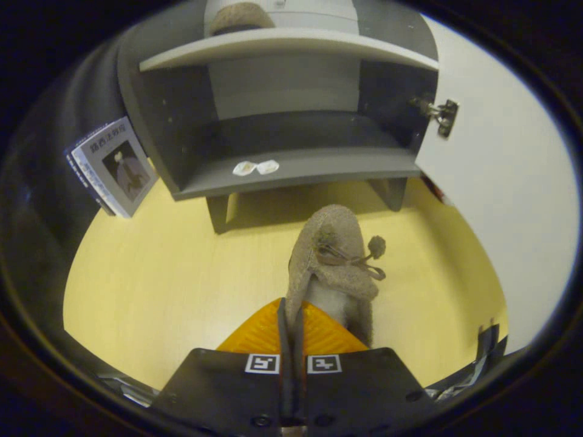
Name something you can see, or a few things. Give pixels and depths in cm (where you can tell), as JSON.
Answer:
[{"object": "open cabinet", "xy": [289, 169], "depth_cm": 23.1}, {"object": "shoe", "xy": [333, 267]}]

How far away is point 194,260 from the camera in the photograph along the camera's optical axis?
0.909 ft

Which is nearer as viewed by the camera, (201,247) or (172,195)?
(172,195)

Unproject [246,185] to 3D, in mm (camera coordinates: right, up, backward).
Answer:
(-51, 43, -219)

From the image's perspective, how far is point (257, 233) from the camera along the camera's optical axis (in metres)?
0.31

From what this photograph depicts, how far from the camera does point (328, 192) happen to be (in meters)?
0.37

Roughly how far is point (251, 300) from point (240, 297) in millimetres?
17

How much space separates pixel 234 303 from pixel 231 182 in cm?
17.7

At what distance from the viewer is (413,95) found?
0.20 m

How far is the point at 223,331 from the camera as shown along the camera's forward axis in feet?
0.68

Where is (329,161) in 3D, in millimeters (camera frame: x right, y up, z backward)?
(48, 85, -243)

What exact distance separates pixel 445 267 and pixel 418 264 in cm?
5.8

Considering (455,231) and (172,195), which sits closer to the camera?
(172,195)

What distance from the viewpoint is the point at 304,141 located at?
28.7 cm

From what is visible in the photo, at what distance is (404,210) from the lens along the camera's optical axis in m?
0.34

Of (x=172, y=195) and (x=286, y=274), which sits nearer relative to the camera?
(x=172, y=195)

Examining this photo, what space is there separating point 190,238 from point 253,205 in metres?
0.13

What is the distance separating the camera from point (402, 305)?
0.713 ft
